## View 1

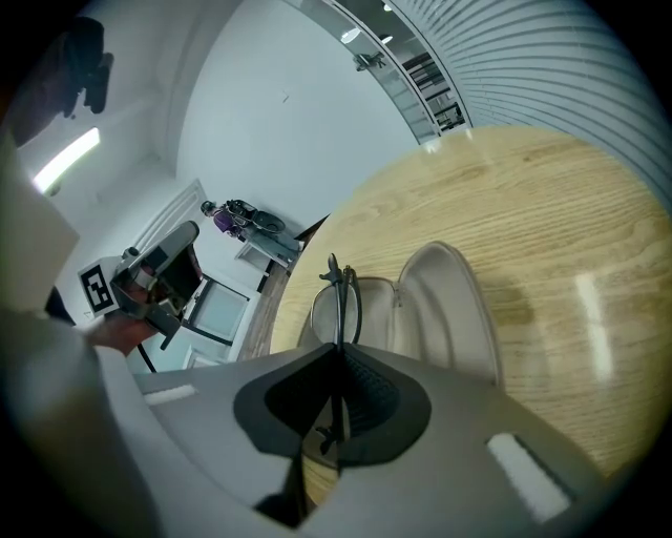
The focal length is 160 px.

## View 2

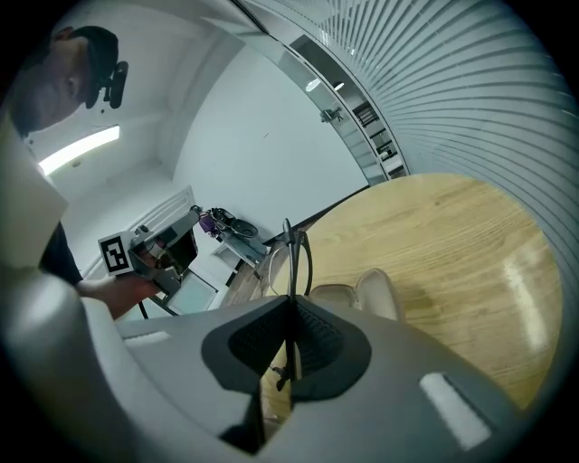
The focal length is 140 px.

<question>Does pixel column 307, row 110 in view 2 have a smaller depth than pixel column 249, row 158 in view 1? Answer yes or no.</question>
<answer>Yes</answer>
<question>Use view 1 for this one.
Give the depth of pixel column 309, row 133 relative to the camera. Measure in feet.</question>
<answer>4.4</answer>
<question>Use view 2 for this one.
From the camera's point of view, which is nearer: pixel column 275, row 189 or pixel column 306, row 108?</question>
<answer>pixel column 306, row 108</answer>
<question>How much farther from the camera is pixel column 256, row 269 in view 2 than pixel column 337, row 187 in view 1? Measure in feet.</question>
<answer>2.0</answer>
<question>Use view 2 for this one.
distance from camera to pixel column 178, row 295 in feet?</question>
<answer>6.9</answer>
